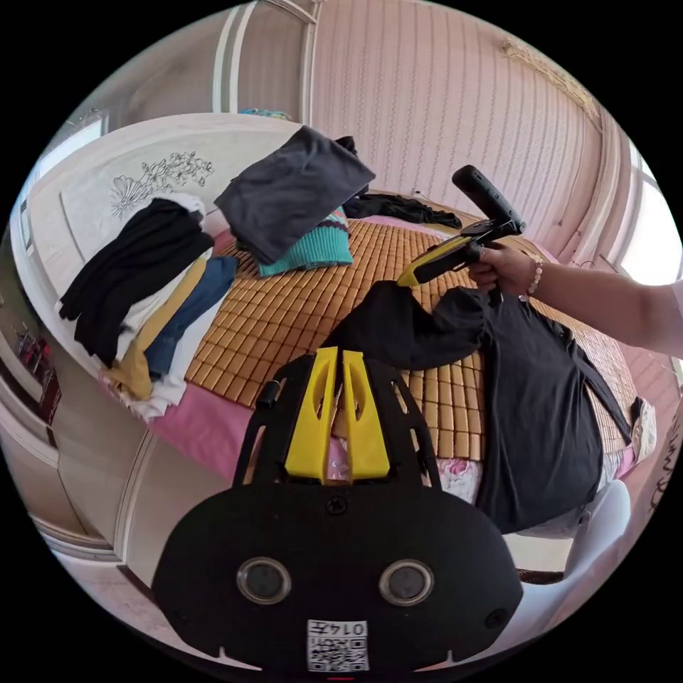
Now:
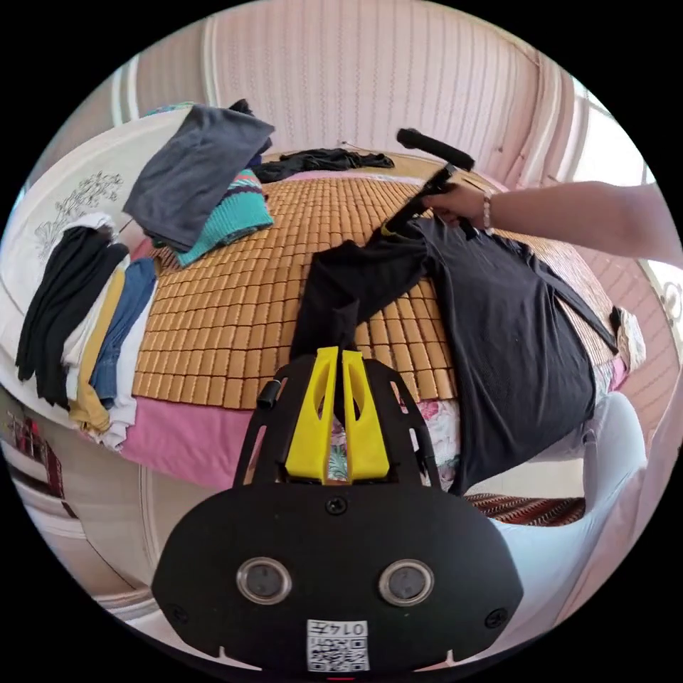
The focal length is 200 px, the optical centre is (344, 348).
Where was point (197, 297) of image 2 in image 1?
[272, 310]
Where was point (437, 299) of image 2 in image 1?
[485, 372]
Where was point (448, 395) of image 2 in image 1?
[476, 457]
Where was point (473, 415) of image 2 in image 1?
[492, 478]
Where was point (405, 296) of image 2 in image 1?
[459, 363]
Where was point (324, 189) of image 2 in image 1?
[398, 240]
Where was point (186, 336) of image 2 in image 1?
[254, 344]
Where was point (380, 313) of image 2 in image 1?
[435, 373]
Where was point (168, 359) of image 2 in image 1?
[232, 359]
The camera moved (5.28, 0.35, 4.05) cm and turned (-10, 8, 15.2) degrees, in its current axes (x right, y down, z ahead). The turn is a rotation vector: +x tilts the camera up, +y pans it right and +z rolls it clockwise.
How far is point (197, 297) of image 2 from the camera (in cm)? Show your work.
In image 1: (272, 310)
Lens distortion: too large to triangulate
Estimated depth: about 30.4 cm
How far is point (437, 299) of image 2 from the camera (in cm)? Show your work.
In image 1: (485, 372)
Lens distortion: too large to triangulate
Estimated depth: about 30.9 cm
